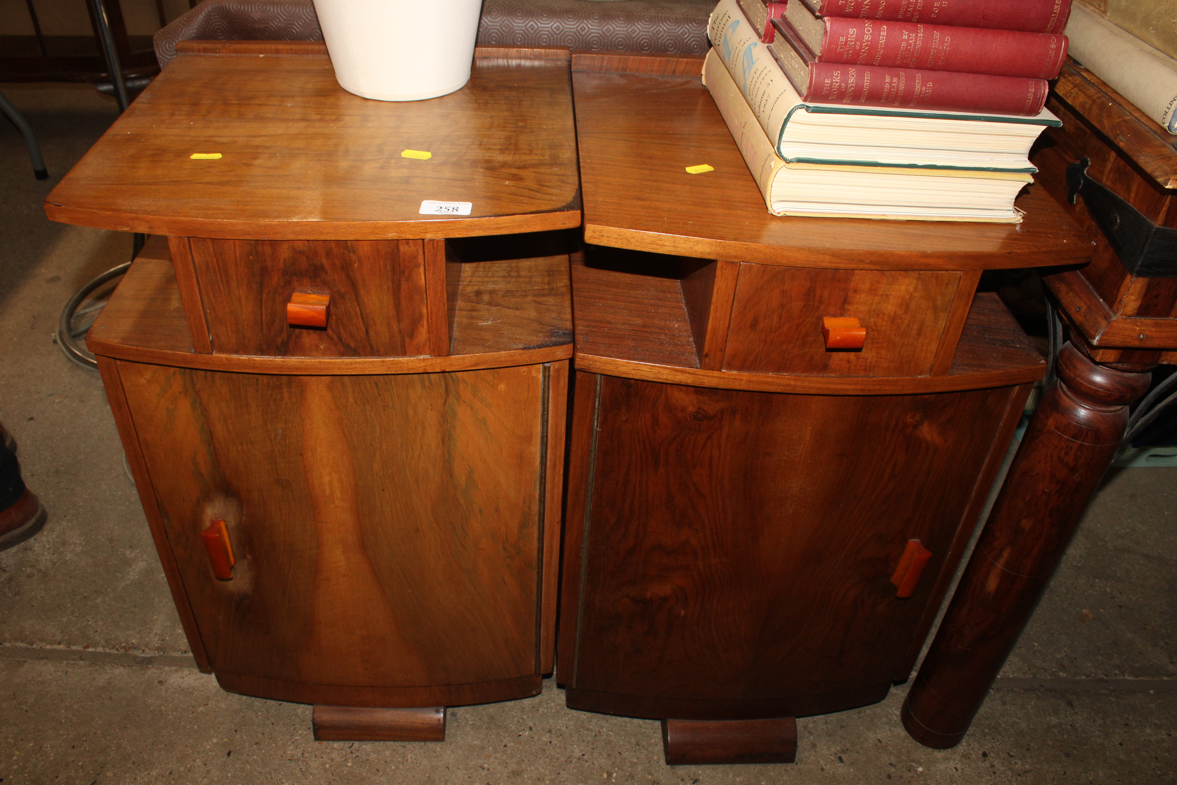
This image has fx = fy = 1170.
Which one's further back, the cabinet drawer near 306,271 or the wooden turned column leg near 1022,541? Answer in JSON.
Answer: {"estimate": "wooden turned column leg"}
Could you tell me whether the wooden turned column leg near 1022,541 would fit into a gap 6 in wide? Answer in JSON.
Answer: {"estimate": true}
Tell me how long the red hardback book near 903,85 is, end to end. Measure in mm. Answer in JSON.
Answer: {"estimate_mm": 198}
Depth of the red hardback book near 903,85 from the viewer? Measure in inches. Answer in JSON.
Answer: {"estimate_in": 34.2}
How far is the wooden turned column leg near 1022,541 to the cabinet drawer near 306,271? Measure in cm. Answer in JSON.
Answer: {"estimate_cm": 67.4}
